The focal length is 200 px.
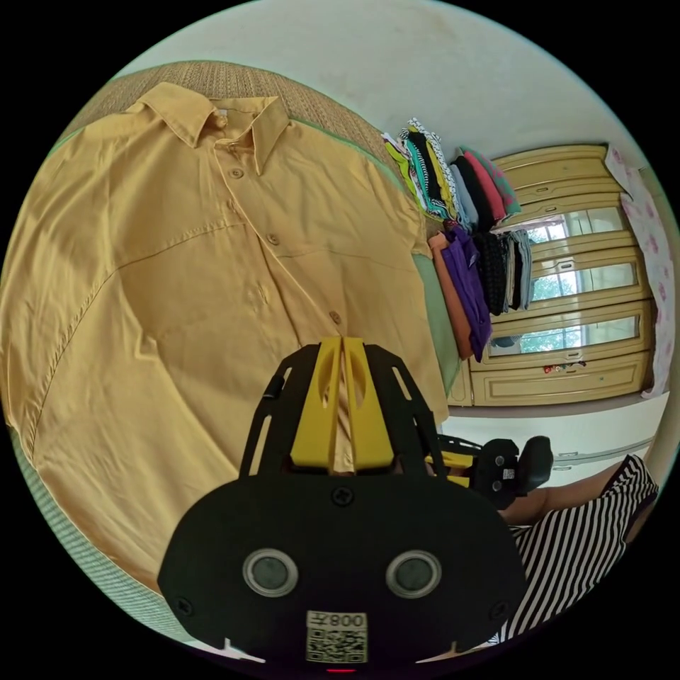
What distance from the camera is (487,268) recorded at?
70.3 cm

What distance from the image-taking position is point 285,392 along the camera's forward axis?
85 millimetres

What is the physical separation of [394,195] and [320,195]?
0.277m

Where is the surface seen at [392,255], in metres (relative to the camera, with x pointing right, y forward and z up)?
(0.088, 0.334, 0.167)

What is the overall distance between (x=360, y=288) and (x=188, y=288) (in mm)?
205

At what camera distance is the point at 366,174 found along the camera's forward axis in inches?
12.59

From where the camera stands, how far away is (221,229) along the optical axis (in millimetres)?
142

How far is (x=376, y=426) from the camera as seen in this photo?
0.238 feet

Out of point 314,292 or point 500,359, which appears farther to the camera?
point 500,359

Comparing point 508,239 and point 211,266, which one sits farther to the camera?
point 508,239

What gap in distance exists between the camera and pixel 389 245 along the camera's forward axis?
1.093 feet

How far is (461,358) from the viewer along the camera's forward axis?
587 millimetres

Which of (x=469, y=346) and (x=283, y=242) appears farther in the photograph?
(x=469, y=346)

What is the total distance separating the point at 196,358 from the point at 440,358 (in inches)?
19.35

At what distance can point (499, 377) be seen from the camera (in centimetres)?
121.6

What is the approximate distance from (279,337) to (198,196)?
6.41 inches

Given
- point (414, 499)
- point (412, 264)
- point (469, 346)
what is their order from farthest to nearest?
point (469, 346) → point (412, 264) → point (414, 499)

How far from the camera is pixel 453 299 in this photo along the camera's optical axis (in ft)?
1.752

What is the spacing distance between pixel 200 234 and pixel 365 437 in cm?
19.5

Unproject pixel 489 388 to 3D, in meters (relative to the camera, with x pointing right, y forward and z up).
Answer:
(1.137, 1.288, -0.319)

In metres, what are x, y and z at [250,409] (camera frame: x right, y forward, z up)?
(-0.079, 0.153, -0.052)

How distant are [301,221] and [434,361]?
365mm

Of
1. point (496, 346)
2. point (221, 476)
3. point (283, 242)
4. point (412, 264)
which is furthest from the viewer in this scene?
point (496, 346)
